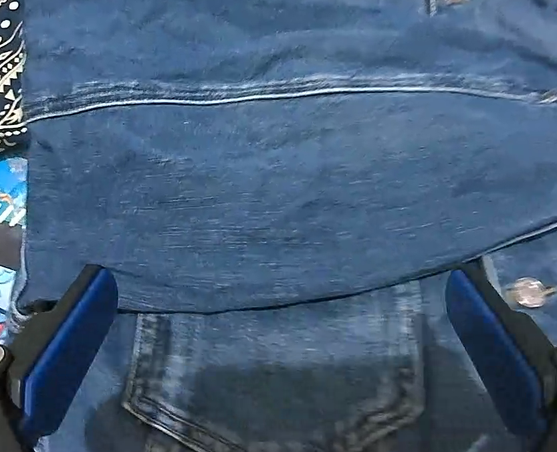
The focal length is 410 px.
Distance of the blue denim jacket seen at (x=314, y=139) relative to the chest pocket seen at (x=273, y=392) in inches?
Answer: 4 inches.
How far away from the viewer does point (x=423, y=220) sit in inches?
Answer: 7 inches.
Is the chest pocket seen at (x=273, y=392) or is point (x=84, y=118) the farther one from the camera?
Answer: Point (x=84, y=118).
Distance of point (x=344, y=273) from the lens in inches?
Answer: 6 inches.
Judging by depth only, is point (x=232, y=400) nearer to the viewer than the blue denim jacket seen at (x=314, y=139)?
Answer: Yes.
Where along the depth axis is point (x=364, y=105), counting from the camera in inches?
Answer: 8 inches.
